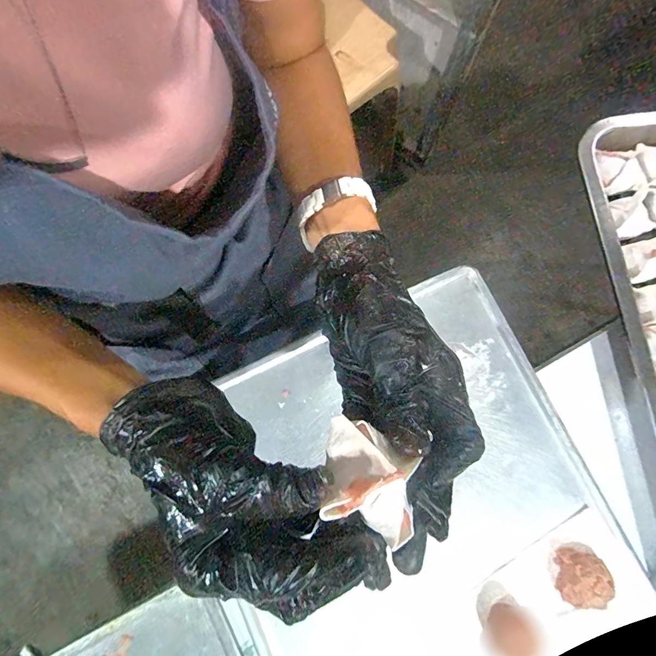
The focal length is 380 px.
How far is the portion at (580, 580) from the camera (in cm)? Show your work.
Edge pixels: (582, 544), (582, 609)
True span ≈ 5.5 cm
Apparent span = 609 - 544 = 65 px
Depth = focal length * true span / apparent span = 380 * 5.5 / 65 = 32.2 cm
